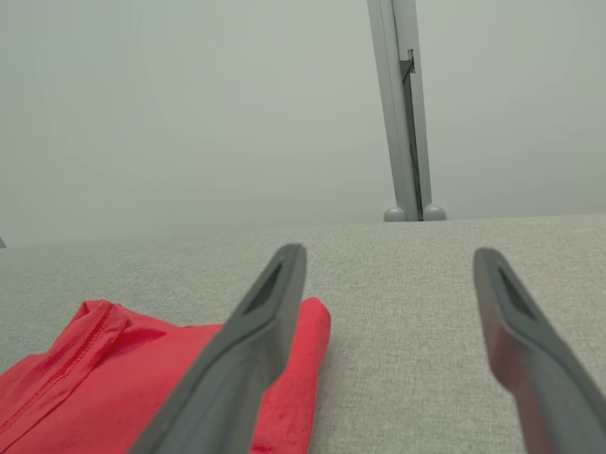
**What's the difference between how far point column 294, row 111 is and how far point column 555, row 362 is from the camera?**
65.7 cm

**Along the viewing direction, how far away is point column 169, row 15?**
72.1 cm

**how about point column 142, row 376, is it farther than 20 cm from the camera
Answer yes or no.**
yes

